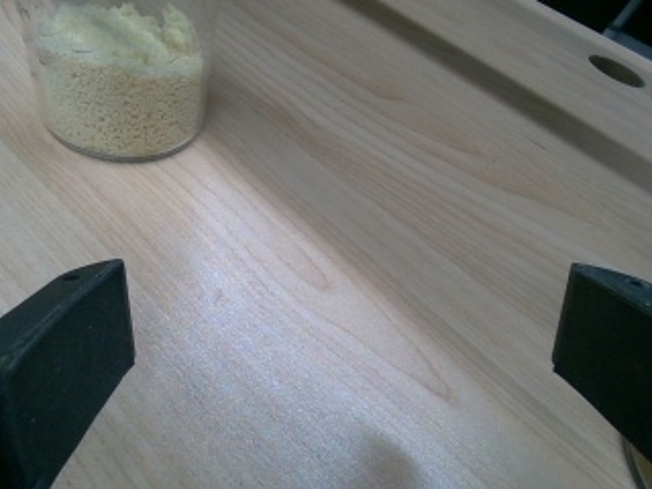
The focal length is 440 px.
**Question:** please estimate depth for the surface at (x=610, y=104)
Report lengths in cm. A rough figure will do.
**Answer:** 33cm

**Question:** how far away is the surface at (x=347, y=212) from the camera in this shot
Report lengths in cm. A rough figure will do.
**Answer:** 17cm

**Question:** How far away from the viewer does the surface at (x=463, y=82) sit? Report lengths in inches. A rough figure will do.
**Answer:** 11in

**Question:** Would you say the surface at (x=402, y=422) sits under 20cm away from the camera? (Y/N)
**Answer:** Y

